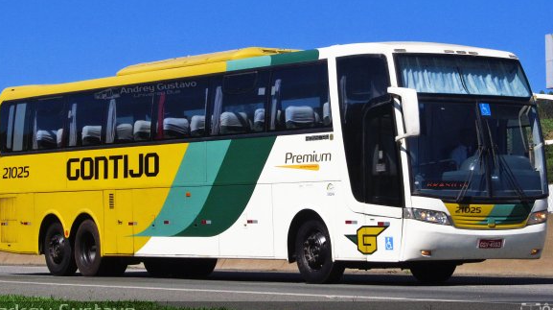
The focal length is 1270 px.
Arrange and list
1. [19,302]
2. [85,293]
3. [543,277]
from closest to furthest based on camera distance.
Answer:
[19,302] → [85,293] → [543,277]

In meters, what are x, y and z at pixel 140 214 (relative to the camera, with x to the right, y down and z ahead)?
(-2.51, 1.10, 23.44)

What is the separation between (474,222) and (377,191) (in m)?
1.49

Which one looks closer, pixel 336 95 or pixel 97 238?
pixel 336 95

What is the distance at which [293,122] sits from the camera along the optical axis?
65.5 feet

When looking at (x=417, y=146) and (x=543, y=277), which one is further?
(x=543, y=277)

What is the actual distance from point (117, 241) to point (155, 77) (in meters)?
3.22

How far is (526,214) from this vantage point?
1862 cm

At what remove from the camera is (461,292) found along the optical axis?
16458 millimetres

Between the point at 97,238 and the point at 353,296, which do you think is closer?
the point at 353,296

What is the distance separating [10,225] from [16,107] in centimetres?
243

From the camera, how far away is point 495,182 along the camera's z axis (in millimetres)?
18436

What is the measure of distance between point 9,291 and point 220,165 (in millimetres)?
4774

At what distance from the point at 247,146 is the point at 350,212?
276 cm

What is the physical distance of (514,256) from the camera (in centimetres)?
1851

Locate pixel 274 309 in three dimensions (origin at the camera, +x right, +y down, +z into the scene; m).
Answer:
(-0.02, 1.65, 13.59)

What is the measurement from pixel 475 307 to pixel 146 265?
43.2ft

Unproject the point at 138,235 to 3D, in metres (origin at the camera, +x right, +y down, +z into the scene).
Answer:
(-2.55, 1.49, 23.52)

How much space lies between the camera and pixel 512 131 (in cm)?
1900

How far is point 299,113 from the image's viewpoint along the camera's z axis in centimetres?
1986

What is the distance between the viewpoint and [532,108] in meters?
19.3

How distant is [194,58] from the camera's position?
76.1 ft

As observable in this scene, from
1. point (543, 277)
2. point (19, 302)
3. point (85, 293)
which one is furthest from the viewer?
point (543, 277)
